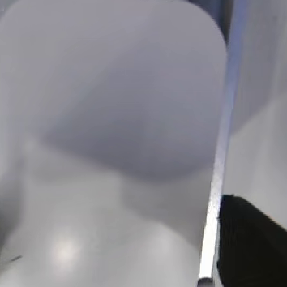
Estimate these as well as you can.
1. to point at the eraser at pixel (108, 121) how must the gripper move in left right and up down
Right 0.1 cm; up 3.3 cm.
